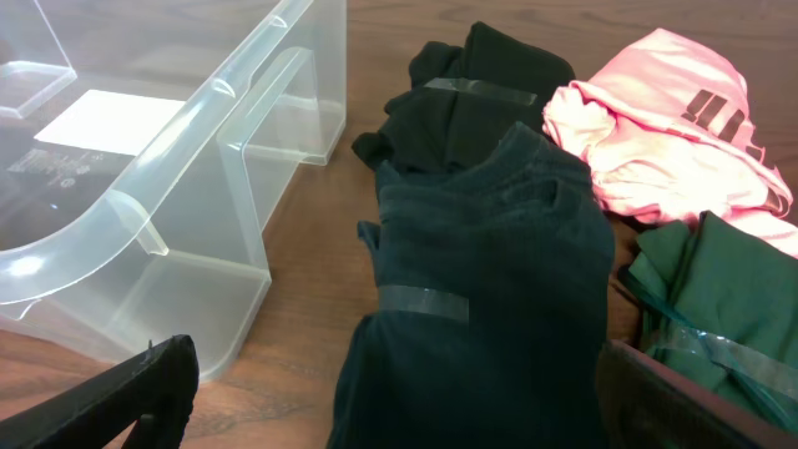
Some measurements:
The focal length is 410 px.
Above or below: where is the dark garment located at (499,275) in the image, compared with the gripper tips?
Above.
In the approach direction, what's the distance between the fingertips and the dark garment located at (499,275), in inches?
4.2
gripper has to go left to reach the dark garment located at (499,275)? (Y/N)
N.
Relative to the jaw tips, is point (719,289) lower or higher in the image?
Higher.
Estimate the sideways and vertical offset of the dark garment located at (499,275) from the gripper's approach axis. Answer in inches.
2.1 to the right, 1.5 down
